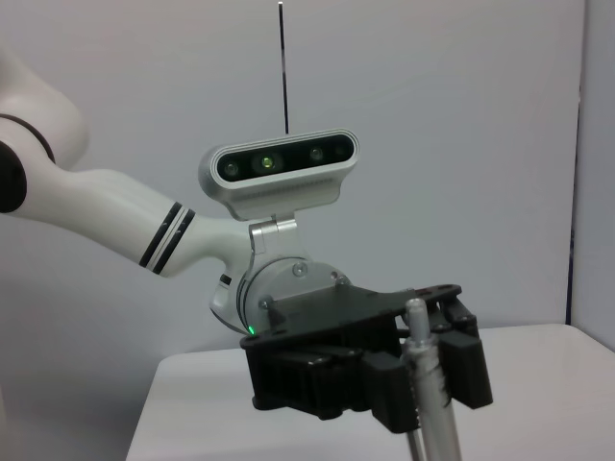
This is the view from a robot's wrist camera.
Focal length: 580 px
<question>What's the distance to the point at x=12, y=284 from the camera position? (in m) Answer in JSON.</question>
<answer>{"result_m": 0.794}</answer>
<question>Give the depth of the point at x=20, y=230 relative to the camera. (in m) Answer in JSON.</question>
<answer>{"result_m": 0.779}</answer>
<question>What's the depth of the point at x=414, y=188 in this frame? (in m) Answer in JSON.</question>
<answer>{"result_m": 0.837}</answer>
<question>Camera-to-point at x=294, y=98 range? (in m) Answer in JSON.</question>
<answer>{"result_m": 0.803}</answer>
<question>Depth to the point at x=21, y=427, please. (in m) Answer in JSON.</question>
<answer>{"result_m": 0.843}</answer>
